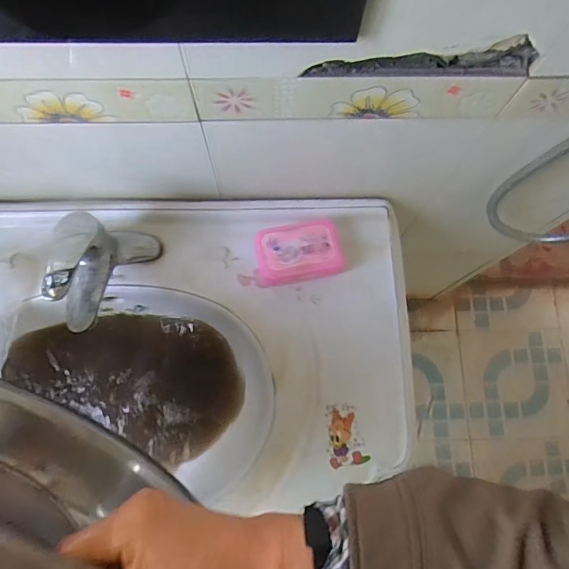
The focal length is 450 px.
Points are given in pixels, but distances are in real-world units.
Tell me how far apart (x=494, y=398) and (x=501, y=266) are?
1.265 ft

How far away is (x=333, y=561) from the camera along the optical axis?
273 mm

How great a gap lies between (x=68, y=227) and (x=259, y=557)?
389 mm

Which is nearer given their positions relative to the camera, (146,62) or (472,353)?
(146,62)

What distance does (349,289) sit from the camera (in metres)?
0.598

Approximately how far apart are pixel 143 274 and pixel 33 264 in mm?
149

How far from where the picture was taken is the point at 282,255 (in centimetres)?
57.0

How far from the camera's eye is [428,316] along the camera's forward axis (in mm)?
1312

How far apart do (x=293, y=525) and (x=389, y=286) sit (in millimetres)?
370

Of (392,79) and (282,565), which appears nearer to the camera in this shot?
(282,565)

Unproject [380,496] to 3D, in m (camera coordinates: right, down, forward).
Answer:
(0.066, 0.145, 0.306)

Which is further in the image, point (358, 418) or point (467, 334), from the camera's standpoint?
point (467, 334)

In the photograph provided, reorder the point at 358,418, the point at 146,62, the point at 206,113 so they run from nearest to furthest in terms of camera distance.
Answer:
the point at 146,62 → the point at 206,113 → the point at 358,418

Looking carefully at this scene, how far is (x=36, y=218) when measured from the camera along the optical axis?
613 mm

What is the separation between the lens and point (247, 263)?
0.615 meters

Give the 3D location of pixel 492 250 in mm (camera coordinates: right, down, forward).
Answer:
(442, -72, 954)

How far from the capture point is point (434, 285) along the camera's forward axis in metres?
1.144

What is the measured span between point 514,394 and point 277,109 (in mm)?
1180

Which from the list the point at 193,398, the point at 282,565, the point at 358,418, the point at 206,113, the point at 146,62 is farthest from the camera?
the point at 193,398

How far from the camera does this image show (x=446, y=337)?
4.285 ft

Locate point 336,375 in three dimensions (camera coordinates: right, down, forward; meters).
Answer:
(0.066, 0.117, 0.572)

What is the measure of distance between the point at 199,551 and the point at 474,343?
1.201 metres

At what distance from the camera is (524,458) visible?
47.95 inches
